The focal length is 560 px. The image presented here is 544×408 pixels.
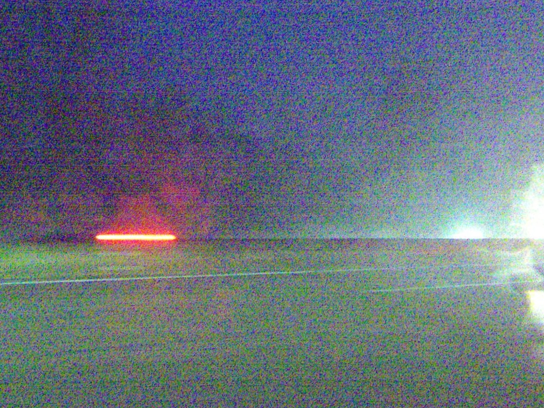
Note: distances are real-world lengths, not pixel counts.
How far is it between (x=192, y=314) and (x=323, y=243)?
30.9 feet

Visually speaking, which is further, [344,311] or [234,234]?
[234,234]

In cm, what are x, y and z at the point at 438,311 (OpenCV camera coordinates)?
(266, 165, 906)

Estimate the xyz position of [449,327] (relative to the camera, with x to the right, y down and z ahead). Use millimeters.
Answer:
(2415, 1627, 7716)

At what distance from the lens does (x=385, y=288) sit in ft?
38.1

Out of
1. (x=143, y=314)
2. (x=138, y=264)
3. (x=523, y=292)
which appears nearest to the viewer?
(x=143, y=314)

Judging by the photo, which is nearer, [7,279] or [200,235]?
[7,279]

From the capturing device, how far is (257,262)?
52.0 ft

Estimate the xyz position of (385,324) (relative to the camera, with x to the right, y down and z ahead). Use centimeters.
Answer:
(158, 162, 791)

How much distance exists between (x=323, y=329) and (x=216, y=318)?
63.2 inches

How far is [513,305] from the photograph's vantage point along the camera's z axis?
9579 millimetres

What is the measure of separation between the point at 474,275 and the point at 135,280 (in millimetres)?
8291

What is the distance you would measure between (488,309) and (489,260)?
11.8 meters

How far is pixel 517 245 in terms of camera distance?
22408mm

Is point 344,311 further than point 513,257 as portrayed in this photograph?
No

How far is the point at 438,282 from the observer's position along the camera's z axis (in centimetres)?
1297

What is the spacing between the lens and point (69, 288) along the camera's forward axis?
10.5 metres

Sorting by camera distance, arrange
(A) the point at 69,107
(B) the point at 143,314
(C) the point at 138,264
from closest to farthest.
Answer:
(B) the point at 143,314
(C) the point at 138,264
(A) the point at 69,107

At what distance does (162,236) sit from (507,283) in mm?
10018

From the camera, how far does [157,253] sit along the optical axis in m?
14.5

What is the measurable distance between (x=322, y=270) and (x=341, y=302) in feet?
16.2

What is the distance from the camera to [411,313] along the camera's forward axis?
8785 mm

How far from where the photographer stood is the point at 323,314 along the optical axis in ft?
27.9
